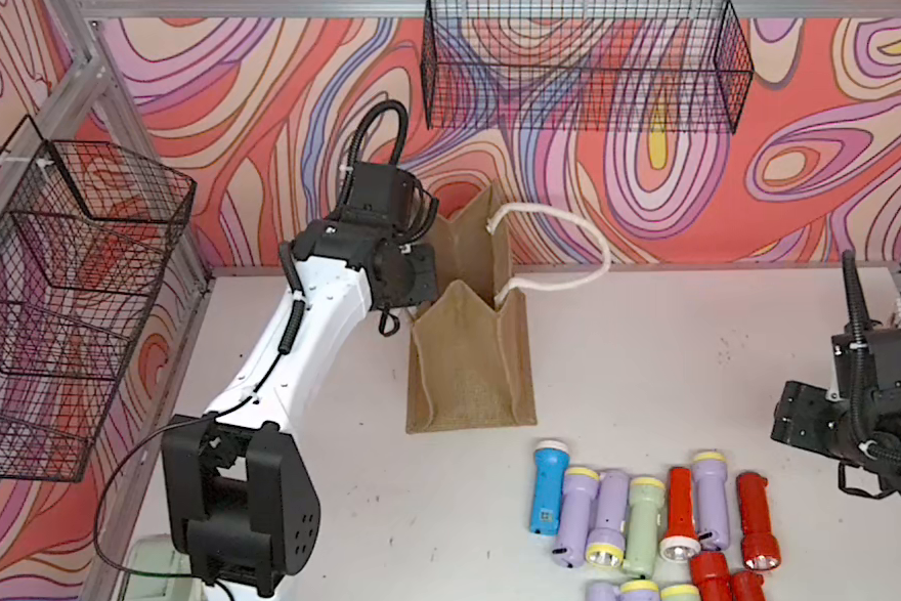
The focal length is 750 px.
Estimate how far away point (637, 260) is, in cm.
125.8
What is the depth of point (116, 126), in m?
1.019
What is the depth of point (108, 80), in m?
0.958
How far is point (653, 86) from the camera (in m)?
1.026
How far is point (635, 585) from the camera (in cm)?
86.2
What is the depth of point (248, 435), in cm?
53.1
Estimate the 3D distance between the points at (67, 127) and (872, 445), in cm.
91.1
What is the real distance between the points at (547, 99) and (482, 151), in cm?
12.4
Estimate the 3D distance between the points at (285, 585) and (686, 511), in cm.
52.0
